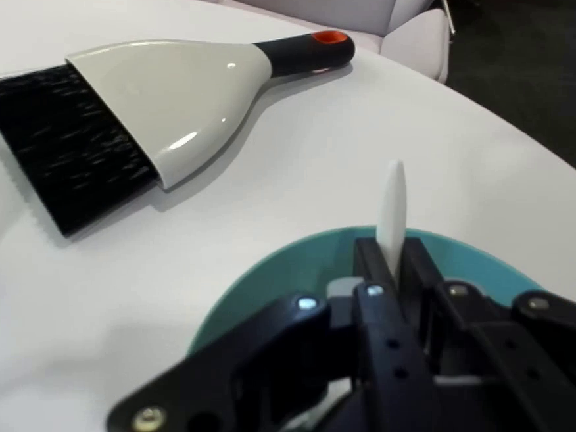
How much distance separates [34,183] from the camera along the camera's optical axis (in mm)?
282

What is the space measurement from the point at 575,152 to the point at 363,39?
1.04m

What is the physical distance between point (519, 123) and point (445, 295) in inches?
72.57

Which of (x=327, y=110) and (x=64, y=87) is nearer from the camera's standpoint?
(x=64, y=87)

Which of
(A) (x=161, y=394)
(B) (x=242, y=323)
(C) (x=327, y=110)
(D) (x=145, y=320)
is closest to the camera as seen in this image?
(A) (x=161, y=394)

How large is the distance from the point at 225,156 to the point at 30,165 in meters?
0.12

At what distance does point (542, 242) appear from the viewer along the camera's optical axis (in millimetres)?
320

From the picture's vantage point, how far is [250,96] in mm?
356

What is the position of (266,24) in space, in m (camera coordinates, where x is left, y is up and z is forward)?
(0.020, 0.183, 0.462)

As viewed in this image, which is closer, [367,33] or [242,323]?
[242,323]

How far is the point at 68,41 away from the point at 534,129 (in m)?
1.71

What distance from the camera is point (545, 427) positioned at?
0.07 metres

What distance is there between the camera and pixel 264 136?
359 millimetres

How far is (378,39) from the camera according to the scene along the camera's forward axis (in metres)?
1.08

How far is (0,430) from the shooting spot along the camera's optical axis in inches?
8.31

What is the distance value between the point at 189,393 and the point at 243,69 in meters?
0.30

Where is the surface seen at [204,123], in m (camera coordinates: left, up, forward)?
(0.056, 0.062, 0.324)

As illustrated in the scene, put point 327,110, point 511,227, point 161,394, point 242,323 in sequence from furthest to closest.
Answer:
1. point 327,110
2. point 511,227
3. point 242,323
4. point 161,394

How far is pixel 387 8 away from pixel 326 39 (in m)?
0.75

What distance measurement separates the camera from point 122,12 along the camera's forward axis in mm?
448

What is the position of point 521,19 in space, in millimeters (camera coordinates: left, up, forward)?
(-1132, 953, 2317)

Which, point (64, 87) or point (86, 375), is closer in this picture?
point (86, 375)

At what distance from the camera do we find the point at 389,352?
0.310 feet
